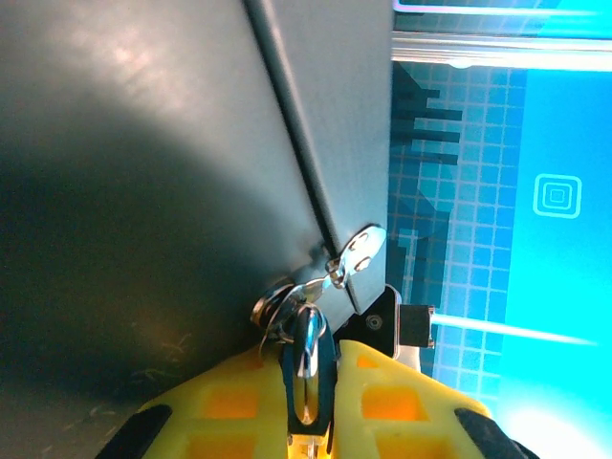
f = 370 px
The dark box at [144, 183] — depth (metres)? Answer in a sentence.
From the viewpoint of this photo, the dark box at [144, 183] is 0.043 metres away.
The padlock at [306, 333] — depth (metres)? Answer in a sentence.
From the viewpoint of this photo, the padlock at [306, 333] is 0.071 metres away.
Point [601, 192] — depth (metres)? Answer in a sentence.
From the viewpoint of this photo, point [601, 192] is 0.646 metres away.
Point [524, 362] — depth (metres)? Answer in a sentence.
From the viewpoint of this photo, point [524, 362] is 0.628 metres away.
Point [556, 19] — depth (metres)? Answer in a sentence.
From the viewpoint of this photo, point [556, 19] is 0.619 metres away.
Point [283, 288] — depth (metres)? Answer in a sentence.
From the viewpoint of this photo, point [283, 288] is 0.083 metres away.
